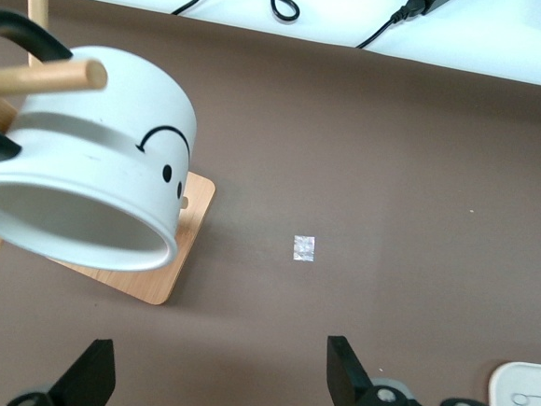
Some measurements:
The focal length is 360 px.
Would the horizontal pixel coordinate of the centre be smaller than that of the tray at [518, 387]?
Answer:
yes
Sweeping right in the camera image, does the gripper travel toward or away from the cup at [84, 168]?
Answer:
away from
If the camera were level and pointing due north, would the cup at [84, 168] be toward the west or east?
Answer:
west
